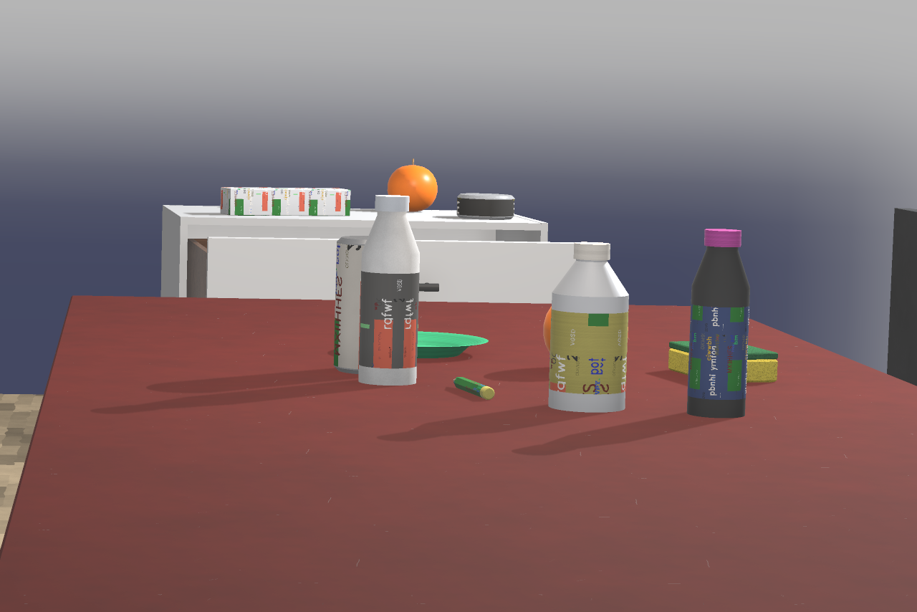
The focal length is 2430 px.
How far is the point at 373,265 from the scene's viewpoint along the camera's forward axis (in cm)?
211.5

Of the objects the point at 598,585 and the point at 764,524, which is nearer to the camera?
the point at 598,585

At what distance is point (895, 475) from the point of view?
170.6 centimetres

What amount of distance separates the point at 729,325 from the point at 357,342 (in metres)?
0.382

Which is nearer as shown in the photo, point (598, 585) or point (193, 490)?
point (598, 585)

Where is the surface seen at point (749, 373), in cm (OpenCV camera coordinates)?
(26.5, 6.1, 221.6)

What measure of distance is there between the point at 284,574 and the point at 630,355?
1.145 meters

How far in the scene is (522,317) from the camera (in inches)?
109.18

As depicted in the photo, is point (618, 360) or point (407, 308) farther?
point (407, 308)

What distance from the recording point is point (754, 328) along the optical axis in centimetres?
272.0

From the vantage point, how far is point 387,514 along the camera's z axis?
1.496 meters

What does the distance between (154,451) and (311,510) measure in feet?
0.823

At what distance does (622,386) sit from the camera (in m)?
2.002

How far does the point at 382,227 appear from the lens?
2118 millimetres

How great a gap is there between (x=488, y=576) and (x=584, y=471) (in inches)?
14.79

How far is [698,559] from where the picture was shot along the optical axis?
54.42 inches

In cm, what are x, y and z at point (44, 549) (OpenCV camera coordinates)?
(-23.2, 13.6, 135.6)
